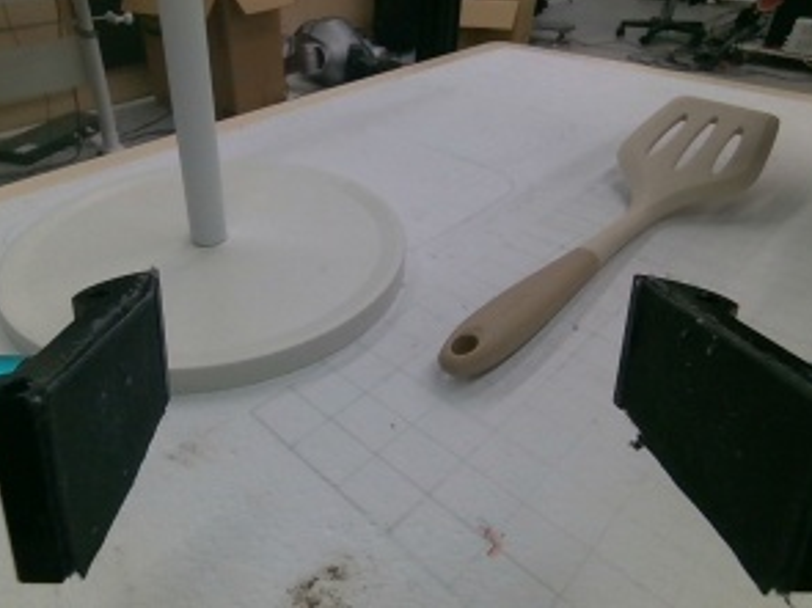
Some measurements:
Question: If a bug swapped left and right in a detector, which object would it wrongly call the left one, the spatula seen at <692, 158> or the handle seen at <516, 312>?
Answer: the spatula

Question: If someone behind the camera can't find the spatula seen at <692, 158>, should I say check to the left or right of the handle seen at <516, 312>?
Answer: right

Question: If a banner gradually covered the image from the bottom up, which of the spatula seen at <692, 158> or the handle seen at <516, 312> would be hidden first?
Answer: the handle

